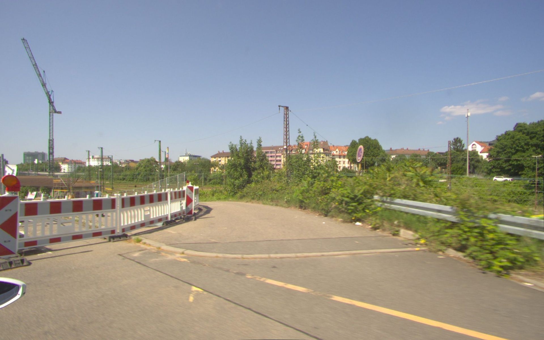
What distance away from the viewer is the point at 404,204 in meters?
7.38

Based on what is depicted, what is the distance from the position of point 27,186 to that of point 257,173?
84.4 m

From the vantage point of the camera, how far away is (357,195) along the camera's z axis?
8.52 metres

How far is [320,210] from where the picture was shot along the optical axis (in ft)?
36.5

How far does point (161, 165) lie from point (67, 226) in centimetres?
6695

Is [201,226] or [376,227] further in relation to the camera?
[201,226]

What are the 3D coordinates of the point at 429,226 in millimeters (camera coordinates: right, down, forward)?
(3501, 1088, 6180)

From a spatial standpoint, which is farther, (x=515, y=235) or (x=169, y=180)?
(x=169, y=180)

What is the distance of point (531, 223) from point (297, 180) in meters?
12.7

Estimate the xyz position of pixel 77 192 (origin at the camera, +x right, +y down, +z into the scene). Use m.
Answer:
(-48.62, 4.05, 69.26)

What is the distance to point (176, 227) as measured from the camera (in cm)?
840

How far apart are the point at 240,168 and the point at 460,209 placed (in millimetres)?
19555

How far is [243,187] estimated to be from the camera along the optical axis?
23984 millimetres

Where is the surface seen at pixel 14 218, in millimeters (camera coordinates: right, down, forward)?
(-4631, 739, 4987)

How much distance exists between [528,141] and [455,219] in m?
102

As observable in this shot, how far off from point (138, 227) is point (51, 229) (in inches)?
119

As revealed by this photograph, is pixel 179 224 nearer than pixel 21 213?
No

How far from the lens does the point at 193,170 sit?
3615cm

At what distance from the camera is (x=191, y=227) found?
8.40 meters

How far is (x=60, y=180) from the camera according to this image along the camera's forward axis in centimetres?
6807

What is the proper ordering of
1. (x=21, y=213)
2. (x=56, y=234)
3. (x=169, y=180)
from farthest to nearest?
(x=169, y=180) → (x=56, y=234) → (x=21, y=213)

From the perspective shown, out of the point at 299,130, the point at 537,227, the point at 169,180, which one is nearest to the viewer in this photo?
the point at 537,227

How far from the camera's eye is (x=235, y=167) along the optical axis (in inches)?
959
